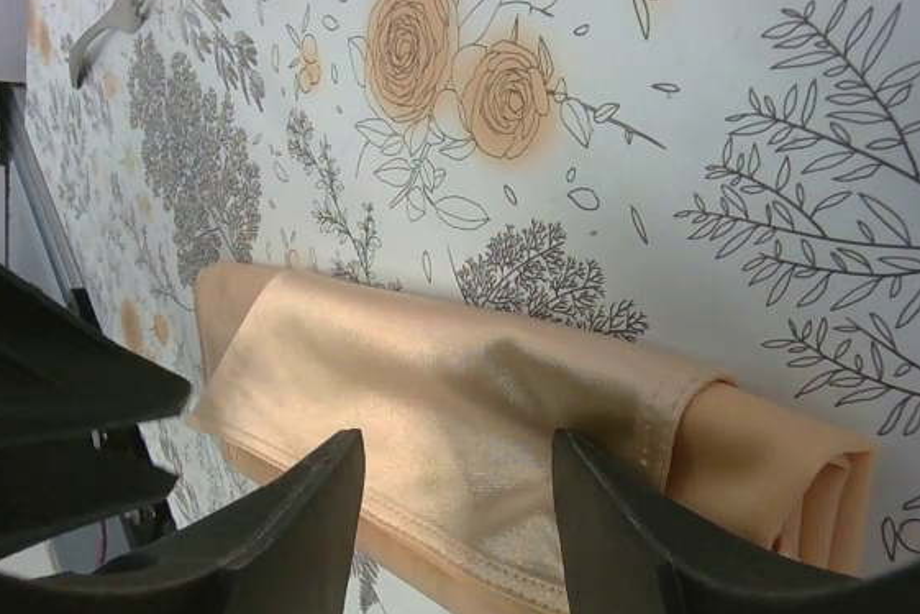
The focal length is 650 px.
Determine if the end effector, advanced 4.5 centimeters along its pointing direction, would still be short of the cloth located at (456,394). Return a boolean.
False
what's the side-to-side gap from the fingers to the fork
Report lengths in cm.
left by 16.9
Along the gripper's pointing direction, would the fork lie beyond a 10 centimeters advance? Return a boolean.
True
